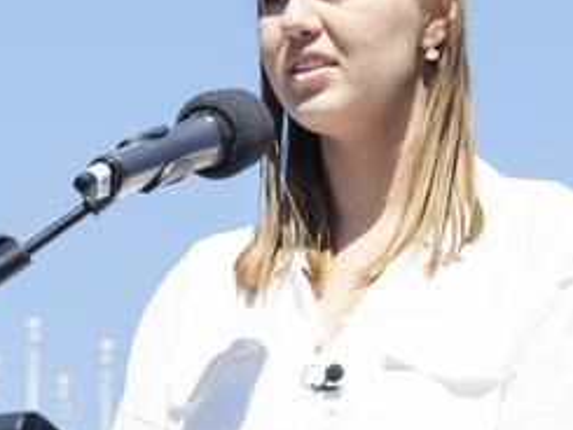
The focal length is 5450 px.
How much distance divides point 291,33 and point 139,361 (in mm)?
546

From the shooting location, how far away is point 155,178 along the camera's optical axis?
6.19 metres

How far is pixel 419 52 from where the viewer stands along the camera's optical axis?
6681mm

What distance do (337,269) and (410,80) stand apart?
0.82 feet

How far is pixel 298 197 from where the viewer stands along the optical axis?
22.6 feet

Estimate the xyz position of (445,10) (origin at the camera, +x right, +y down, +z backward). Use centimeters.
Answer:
(20, -25, -676)

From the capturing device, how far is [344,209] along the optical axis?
22.4ft

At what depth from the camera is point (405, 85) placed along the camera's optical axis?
21.8ft

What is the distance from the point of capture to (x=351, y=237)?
6776 mm

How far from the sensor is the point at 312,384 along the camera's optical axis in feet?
20.3

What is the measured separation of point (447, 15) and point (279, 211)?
34 centimetres

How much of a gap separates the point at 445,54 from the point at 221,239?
48 cm

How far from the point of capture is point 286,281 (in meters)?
6.61

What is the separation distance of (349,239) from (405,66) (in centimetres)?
29

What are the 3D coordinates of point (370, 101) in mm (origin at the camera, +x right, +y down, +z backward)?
(101, -137, -6571)

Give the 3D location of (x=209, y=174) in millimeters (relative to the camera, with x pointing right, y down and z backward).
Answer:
(-91, -48, -6421)

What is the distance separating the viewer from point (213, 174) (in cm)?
643

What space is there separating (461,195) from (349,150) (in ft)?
0.75
